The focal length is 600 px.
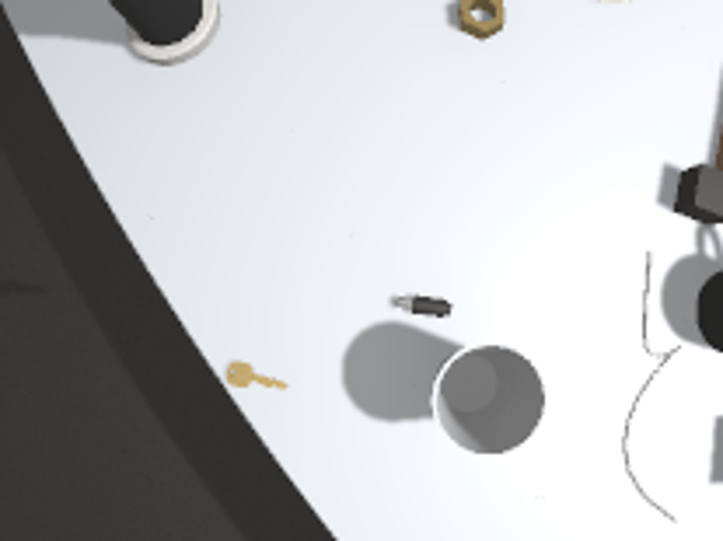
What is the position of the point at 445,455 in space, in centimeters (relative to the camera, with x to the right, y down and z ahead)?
(7.1, 15.8, 48.9)

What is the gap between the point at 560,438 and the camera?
1.597 feet

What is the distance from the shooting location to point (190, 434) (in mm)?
1413

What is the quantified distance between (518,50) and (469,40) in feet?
0.15

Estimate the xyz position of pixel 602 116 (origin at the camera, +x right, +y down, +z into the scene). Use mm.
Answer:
(217, -147, 508)

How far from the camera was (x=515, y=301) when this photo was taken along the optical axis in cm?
49.8

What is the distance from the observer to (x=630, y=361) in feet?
1.61

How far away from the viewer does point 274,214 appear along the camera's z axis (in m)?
0.51

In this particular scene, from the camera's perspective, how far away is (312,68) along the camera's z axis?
1.705 feet

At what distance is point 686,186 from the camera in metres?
0.48

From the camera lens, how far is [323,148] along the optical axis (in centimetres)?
51.3
